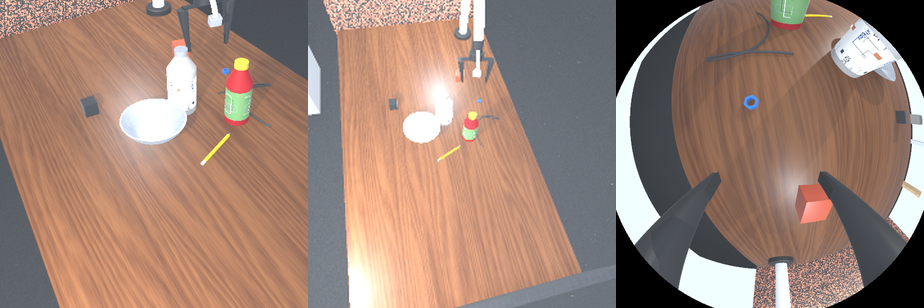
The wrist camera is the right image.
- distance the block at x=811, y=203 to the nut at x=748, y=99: 15 centimeters
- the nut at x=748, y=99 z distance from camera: 11 centimeters
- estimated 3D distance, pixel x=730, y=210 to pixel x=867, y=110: 31 centimeters
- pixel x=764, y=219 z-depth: 16 centimeters
